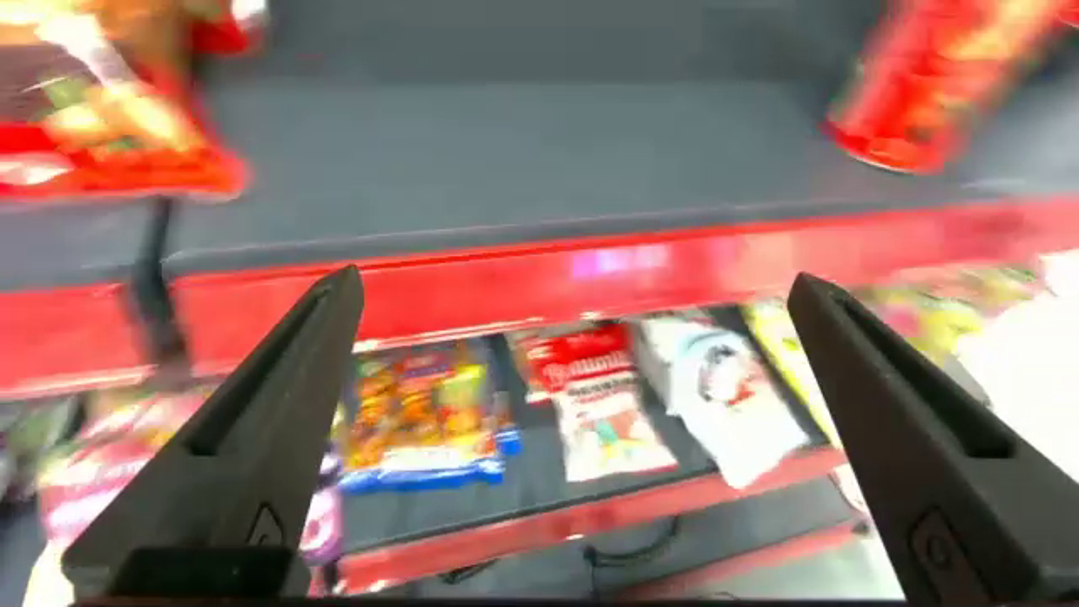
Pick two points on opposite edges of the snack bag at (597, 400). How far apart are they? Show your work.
Physical size ≈ 14.1 cm
Opposite edges: (575, 334), (622, 471)
Size in pixels = sqrt((622 - 575)^2 + (471 - 334)^2) = 145 px
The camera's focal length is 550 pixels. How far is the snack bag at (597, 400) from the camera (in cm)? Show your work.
Depth = focal length * physical size / size in pixels = 550 * 14.1 / 145 = 53.5 cm
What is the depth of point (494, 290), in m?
0.23
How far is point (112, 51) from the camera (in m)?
0.19
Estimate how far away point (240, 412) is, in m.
0.09
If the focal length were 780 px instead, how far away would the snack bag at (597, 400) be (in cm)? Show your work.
Depth = focal length * physical size / size in pixels = 780 * 14.1 / 145 = 75.8 cm
